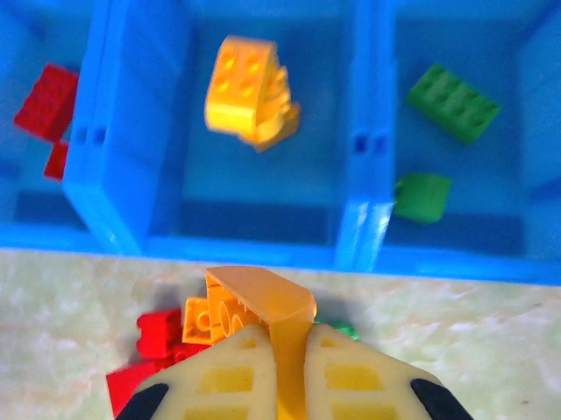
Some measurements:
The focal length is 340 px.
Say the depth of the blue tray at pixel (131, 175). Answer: 0.212 metres.
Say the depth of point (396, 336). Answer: 0.264 metres.
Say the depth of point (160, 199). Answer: 0.252 metres.
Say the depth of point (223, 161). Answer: 0.293 metres.
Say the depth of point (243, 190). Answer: 0.288 metres.
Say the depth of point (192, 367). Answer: 0.069 metres.
